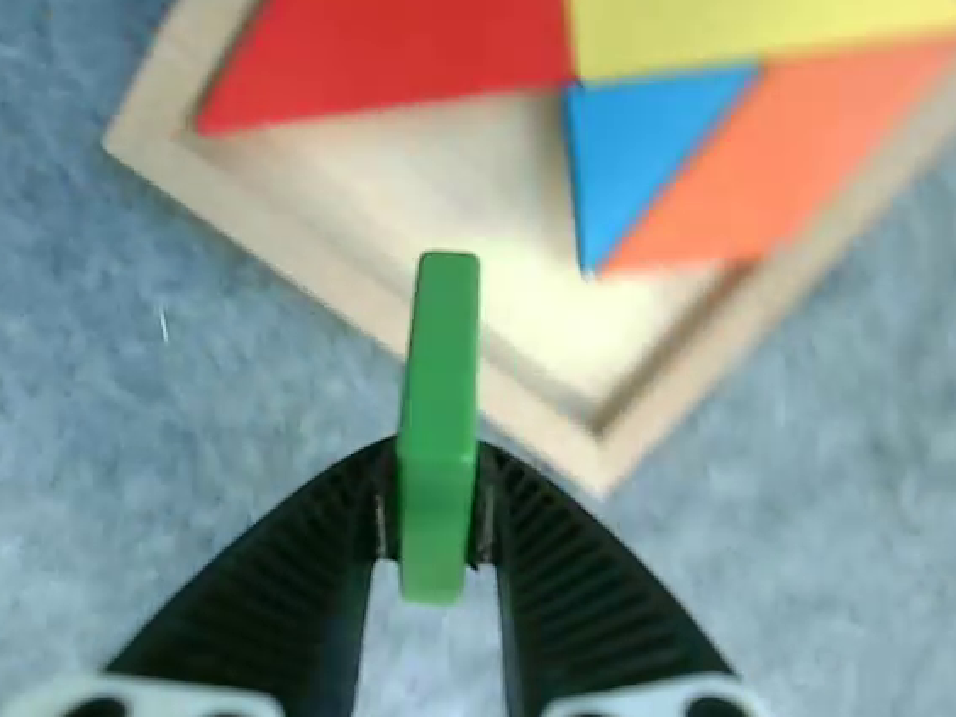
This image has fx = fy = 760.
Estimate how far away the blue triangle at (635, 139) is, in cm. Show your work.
Real size ≈ 2.4 cm
Endpoints: (574, 89), (677, 174)
Size in the image = √((677 − 574)² + (174 − 89)²) = 134 px
Depth = focal length × real size ÷ size in the image = 760 × 2.4 ÷ 134 = 13.6 cm
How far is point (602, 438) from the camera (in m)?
0.162
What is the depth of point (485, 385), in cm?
16.0
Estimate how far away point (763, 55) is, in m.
0.131
